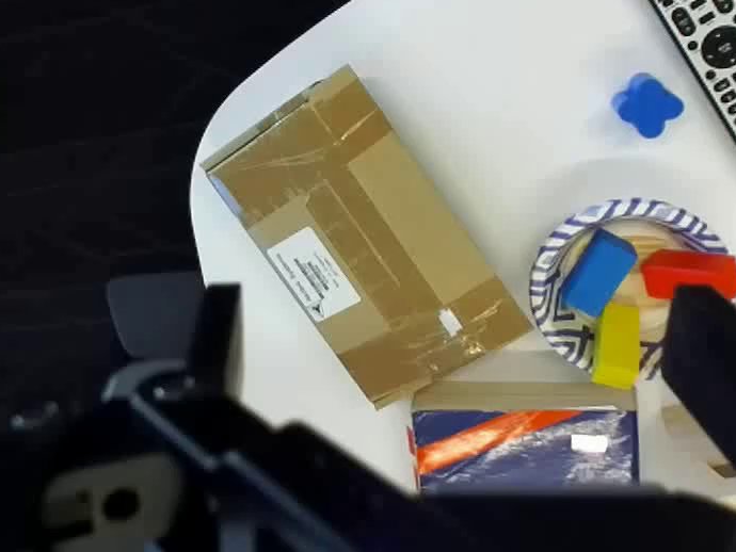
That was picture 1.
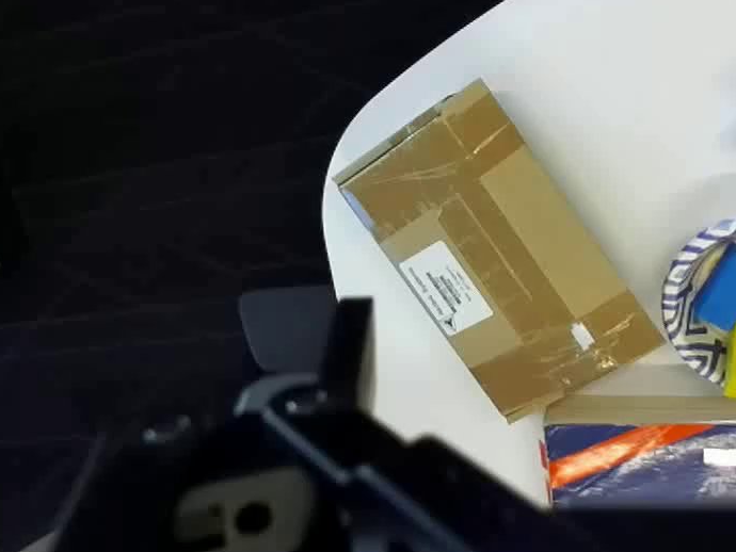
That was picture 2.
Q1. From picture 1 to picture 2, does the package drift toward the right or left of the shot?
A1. right

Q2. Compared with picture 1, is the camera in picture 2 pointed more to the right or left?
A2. left

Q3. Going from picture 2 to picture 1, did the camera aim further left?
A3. no

